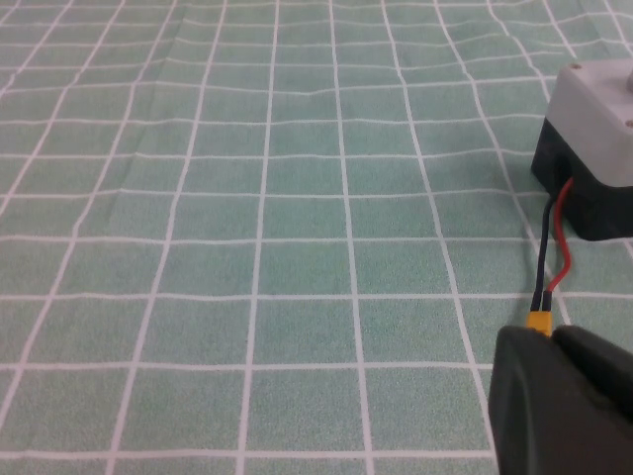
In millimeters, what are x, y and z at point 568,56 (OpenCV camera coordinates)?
(198, -145, 465)

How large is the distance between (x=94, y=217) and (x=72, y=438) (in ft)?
0.458

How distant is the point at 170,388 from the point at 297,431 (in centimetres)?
5.8

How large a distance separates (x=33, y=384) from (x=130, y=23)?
383 mm

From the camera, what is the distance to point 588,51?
1.556 feet

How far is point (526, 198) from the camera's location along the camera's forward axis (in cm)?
34.2

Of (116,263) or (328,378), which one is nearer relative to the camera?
(328,378)

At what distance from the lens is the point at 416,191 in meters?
0.350

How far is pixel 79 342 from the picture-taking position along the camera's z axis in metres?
0.274

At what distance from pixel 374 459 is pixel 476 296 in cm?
10.0

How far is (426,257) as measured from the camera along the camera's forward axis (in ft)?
1.016

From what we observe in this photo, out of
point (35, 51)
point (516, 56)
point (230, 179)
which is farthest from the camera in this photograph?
point (35, 51)

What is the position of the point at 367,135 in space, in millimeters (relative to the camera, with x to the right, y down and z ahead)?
(38, -73, 395)

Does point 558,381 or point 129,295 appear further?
point 129,295

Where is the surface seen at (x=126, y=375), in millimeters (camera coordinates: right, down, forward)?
(-79, 56, 260)

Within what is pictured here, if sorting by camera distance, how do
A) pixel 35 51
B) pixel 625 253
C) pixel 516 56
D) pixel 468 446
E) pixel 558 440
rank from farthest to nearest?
1. pixel 35 51
2. pixel 516 56
3. pixel 625 253
4. pixel 468 446
5. pixel 558 440

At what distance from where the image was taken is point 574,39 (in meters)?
0.491

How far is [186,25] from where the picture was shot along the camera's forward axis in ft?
1.740

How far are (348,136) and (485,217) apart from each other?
0.363ft

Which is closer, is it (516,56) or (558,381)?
(558,381)

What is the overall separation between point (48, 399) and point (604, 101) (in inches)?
11.30

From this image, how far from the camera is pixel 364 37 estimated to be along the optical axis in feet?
1.654

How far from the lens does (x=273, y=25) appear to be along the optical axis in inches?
20.76
